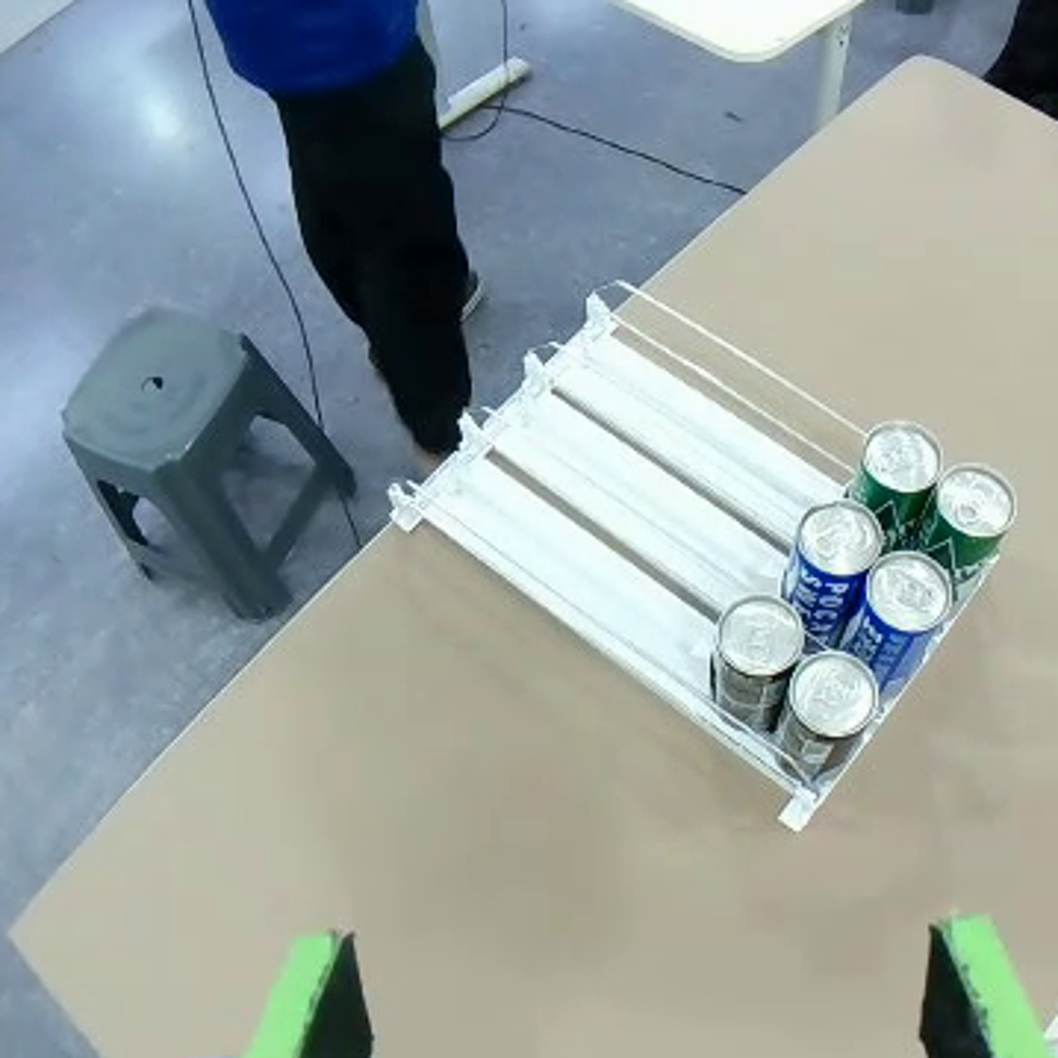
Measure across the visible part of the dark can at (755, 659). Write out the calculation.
Real size ≈ 4.4 cm
Edges: (718, 646), (790, 672)
Size in the image = √((790 - 718)² + (672 - 646)²) = 77 px
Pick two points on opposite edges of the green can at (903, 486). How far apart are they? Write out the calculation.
Real size ≈ 4.7 cm
Edges: (858, 472), (931, 496)
Size in the image = √((931 - 858)² + (496 - 472)²) = 77 px
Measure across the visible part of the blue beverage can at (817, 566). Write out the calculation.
Real size ≈ 4.5 cm
Edges: (792, 555), (862, 586)
Size in the image = √((862 - 792)² + (586 - 555)²) = 77 px
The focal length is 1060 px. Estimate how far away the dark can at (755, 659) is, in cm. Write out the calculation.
Distance = focal length × real size / size in the image = 1060 × 4.4 / 77 = 60.6 cm
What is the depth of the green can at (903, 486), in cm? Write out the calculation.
Distance = focal length × real size / size in the image = 1060 × 4.7 / 77 = 64.7 cm
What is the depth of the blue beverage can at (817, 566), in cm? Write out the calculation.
Distance = focal length × real size / size in the image = 1060 × 4.5 / 77 = 61.9 cm
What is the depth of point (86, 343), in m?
1.989
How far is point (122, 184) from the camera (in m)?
2.180
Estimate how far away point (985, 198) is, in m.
0.916
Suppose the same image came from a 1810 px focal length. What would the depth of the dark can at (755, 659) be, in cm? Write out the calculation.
Distance = focal length × real size / size in the image = 1810 × 4.4 / 77 = 103.4 cm
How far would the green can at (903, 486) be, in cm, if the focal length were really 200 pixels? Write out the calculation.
Distance = focal length × real size / size in the image = 200 × 4.7 / 77 = 12.2 cm
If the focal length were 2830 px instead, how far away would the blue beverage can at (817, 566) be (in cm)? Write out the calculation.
Distance = focal length × real size / size in the image = 2830 × 4.5 / 77 = 165.4 cm
